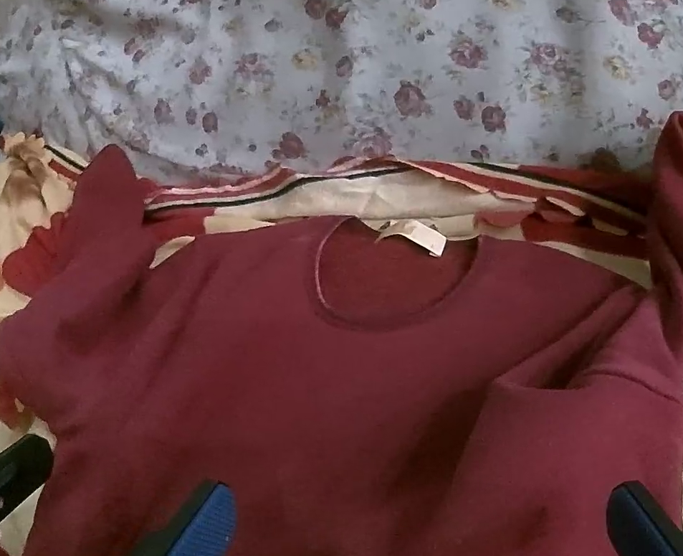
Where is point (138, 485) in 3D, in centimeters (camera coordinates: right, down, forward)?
(-10.3, 9.4, 18.2)

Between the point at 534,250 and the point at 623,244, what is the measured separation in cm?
7.6

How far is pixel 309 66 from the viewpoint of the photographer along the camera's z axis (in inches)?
14.11

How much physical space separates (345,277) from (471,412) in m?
0.124

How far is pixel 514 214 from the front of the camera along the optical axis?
0.974 feet

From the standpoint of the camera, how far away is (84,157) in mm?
477

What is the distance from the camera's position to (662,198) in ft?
0.671

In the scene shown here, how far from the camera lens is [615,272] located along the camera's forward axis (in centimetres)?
22.5

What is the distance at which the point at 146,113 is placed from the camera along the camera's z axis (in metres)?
0.431

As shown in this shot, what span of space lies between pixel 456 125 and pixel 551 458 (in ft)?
0.923

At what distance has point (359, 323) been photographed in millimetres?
243

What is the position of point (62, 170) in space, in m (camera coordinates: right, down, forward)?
(-0.356, -0.151, 0.472)

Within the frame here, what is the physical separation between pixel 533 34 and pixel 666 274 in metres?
0.217

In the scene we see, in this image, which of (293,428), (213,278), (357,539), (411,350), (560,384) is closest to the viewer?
(357,539)

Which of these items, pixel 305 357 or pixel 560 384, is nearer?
pixel 560 384

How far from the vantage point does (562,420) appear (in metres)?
0.116

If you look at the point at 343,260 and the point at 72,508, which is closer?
the point at 72,508

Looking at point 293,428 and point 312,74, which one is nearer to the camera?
point 293,428

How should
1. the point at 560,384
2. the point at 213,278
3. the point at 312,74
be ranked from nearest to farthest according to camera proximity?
the point at 560,384 < the point at 213,278 < the point at 312,74

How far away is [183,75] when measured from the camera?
1.350 feet

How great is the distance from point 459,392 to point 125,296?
219 mm

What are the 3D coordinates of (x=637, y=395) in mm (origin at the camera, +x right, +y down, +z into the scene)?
(102, 38, 124)

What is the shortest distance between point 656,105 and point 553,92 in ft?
0.274
